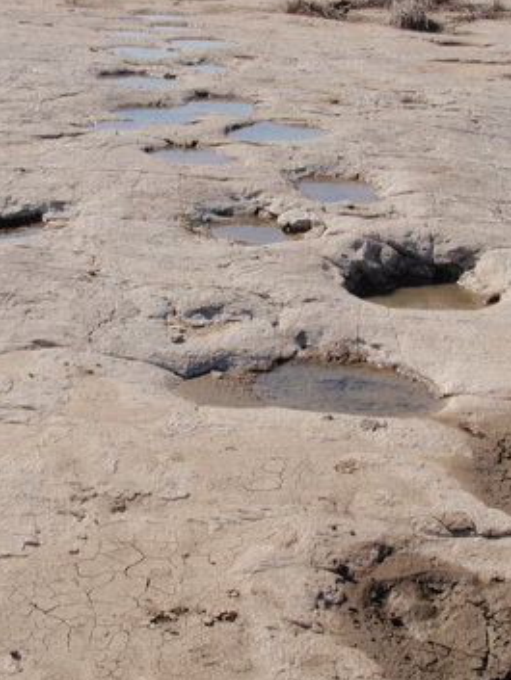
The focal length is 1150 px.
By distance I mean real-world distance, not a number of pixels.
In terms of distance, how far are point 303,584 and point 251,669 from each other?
26 centimetres

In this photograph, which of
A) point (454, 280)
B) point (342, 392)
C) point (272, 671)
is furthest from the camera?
point (454, 280)

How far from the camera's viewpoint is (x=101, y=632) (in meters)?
2.09

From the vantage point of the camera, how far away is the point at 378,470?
265cm

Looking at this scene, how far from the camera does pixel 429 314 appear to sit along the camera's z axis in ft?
11.6

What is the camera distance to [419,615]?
7.32ft

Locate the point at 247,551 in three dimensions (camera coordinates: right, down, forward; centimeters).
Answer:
(-2, 42, 234)

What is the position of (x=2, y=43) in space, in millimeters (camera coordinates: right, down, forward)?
(-1686, -1978, 7569)

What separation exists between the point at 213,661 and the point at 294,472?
65cm

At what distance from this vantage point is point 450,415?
9.71 ft

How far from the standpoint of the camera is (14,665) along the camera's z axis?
2.01 m

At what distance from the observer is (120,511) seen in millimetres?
2452

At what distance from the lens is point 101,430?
2.76 m

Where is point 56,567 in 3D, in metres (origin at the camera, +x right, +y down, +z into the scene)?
(-0.38, 0.44, 2.26)

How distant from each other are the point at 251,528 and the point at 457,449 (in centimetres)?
63

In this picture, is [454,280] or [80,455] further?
[454,280]

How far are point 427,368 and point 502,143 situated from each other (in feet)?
8.98

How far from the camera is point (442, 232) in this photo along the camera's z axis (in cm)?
416

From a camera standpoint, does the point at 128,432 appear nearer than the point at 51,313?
Yes

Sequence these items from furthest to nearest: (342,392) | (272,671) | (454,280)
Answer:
(454,280)
(342,392)
(272,671)

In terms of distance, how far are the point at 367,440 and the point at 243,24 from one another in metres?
6.80

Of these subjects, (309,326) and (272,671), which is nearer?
(272,671)

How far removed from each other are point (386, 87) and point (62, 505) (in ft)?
15.8
